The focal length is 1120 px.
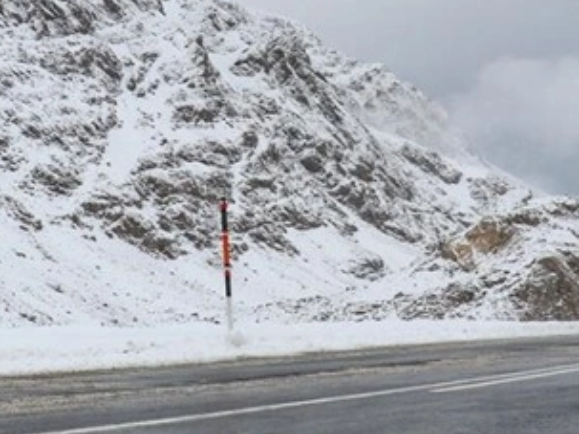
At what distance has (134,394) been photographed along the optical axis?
38.2ft

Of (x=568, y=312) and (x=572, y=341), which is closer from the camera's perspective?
(x=572, y=341)

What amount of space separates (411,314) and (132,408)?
6582 centimetres

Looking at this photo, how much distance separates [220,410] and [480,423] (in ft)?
7.99

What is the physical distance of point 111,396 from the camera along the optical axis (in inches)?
450

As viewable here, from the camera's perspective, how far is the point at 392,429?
27.6 feet

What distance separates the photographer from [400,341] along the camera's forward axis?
80.8 ft

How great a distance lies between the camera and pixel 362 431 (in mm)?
8344

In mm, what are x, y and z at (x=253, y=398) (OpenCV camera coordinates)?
(-352, 1772, 11037)

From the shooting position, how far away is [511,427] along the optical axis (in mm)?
8403

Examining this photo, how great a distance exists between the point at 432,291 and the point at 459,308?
433cm

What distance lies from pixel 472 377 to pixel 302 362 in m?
4.83

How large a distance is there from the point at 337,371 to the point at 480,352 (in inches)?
200

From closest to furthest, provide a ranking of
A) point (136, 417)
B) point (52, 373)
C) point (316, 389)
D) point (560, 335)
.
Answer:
point (136, 417), point (316, 389), point (52, 373), point (560, 335)

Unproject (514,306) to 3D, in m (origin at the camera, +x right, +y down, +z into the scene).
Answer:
(14.52, 5.78, 71.88)

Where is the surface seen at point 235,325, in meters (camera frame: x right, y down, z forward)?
(-1.13, 2.30, 23.84)

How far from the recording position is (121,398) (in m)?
11.2

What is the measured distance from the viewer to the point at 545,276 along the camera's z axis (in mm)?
74784

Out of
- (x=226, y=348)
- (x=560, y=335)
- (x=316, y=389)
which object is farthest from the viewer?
(x=560, y=335)

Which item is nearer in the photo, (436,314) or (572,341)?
(572,341)

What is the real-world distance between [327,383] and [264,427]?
415 centimetres

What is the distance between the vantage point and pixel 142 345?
2022cm

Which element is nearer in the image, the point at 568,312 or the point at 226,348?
the point at 226,348
